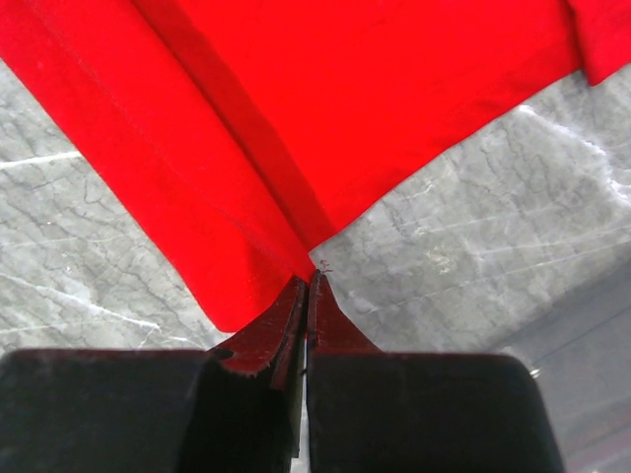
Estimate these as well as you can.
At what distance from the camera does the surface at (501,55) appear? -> 154 millimetres.
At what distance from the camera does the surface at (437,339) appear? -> 199 millimetres.
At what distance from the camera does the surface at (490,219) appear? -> 179 millimetres.
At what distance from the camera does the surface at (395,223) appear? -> 176 millimetres.
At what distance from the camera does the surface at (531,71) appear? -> 157 millimetres.
